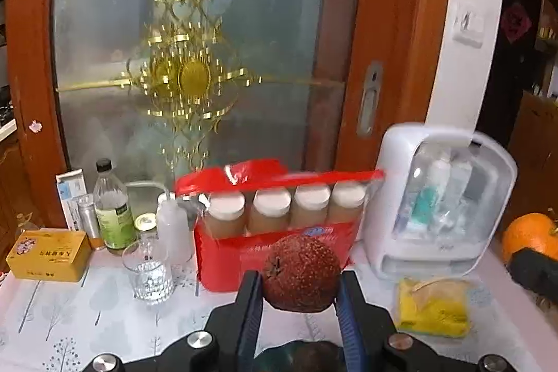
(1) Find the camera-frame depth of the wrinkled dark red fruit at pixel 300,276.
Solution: That's 11.0 centimeters.
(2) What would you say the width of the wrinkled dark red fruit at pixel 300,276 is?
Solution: Best guess: 2.8 centimeters.
